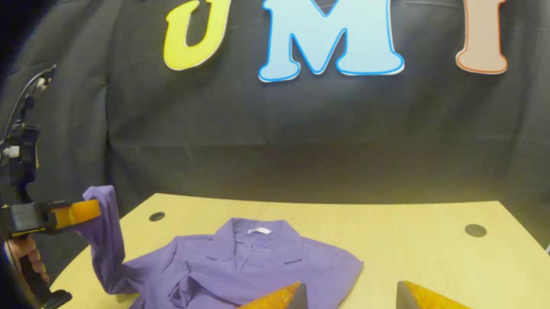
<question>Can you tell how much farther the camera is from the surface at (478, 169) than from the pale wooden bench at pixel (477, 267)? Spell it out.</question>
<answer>eighteen centimetres</answer>
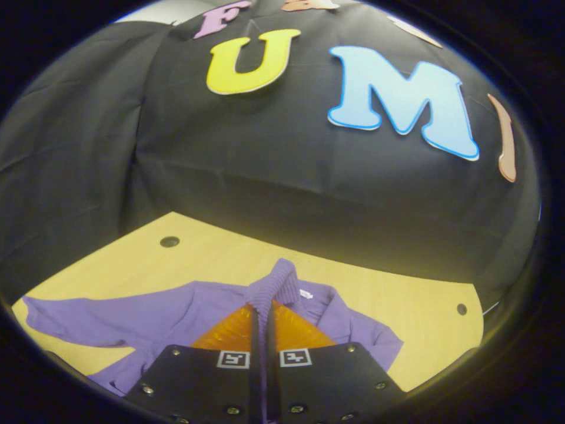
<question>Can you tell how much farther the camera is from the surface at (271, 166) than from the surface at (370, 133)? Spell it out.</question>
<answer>ten centimetres</answer>
